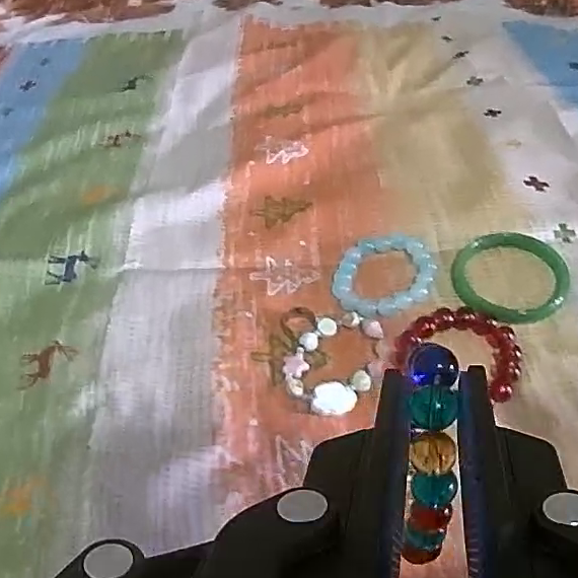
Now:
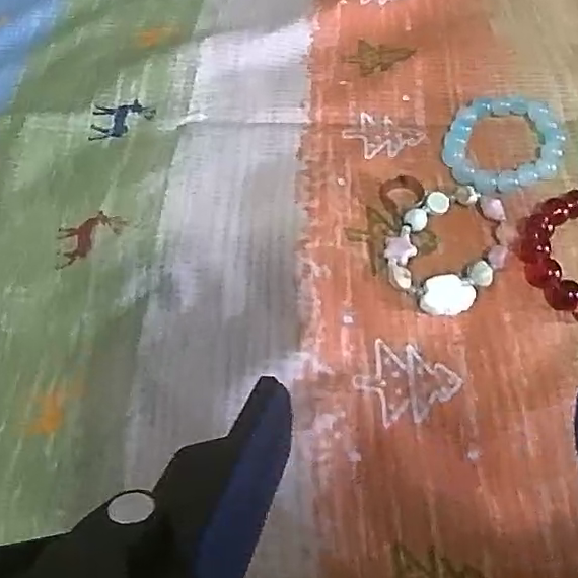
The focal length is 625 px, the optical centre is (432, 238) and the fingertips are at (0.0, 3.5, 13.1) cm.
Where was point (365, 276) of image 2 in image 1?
[267, 388]
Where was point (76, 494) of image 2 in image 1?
[41, 562]
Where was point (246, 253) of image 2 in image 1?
[174, 373]
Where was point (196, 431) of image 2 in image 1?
[134, 509]
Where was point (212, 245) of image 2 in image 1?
[146, 369]
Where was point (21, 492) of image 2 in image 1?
out of view
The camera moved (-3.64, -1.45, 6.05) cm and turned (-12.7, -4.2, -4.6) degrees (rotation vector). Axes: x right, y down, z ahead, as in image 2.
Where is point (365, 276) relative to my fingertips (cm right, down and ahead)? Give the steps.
Match in image 1: (267, 388)
Lens distortion: too large to triangulate
Depth ≈ 26.0 cm
Right of the camera = (x - centre x) × depth / focal length = (365 - 432) × 26.0 / 625 = -2.8 cm
Down from the camera = (y - centre y) × depth / focal length = (276 - 238) × 26.0 / 625 = 1.6 cm
Offset = (right, down, depth) - fingertips = (-2.8, 1.6, 26.0) - (0.0, 3.5, 13.1) = (-2.8, -1.9, 12.9) cm
Between the fingers? no
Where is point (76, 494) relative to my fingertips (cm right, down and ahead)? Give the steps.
Match in image 1: (41, 562)
Lens distortion: too large to triangulate
Depth ≈ 18.1 cm
Right of the camera ≈ -12.6 cm
Down from the camera ≈ 9.0 cm
Offset = (right, down, depth) - fingertips = (-12.6, 9.0, 18.1) - (0.0, 3.5, 13.1) = (-12.6, 5.5, 5.0) cm
Between the fingers? no
